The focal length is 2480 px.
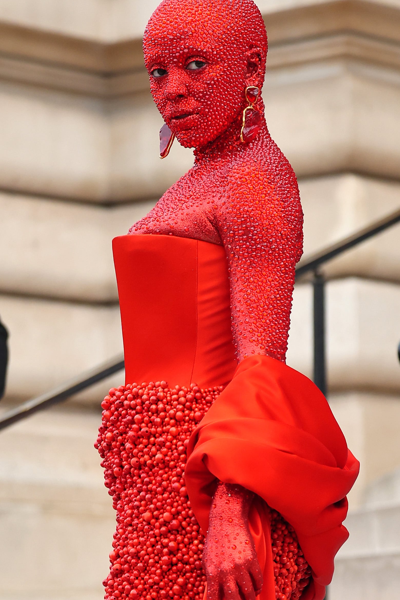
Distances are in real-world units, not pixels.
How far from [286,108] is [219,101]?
7.39 metres

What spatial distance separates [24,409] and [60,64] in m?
3.26

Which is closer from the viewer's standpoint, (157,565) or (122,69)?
(157,565)

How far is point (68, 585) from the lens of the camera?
10.6 metres

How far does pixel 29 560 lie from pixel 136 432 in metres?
6.27

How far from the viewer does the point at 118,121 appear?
41.5 feet

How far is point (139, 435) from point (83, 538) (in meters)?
6.56

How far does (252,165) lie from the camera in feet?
14.1

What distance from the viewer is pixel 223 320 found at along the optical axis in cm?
428

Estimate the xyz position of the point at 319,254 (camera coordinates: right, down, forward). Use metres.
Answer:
(0.44, -0.17, 9.24)

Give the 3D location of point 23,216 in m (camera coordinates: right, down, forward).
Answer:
(-0.84, -0.40, 11.89)

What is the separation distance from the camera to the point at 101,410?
1186cm

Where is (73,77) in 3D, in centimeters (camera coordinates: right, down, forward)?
(-63, -111, 1243)

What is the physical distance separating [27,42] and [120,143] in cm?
85

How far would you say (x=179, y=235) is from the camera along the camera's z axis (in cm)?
427

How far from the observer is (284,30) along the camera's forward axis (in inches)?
462

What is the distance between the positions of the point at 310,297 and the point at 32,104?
1796 mm

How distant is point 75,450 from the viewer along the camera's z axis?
11.4m

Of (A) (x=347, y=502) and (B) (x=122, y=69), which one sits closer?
(A) (x=347, y=502)

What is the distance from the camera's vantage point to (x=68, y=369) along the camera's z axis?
39.3 ft

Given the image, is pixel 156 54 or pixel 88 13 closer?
pixel 156 54
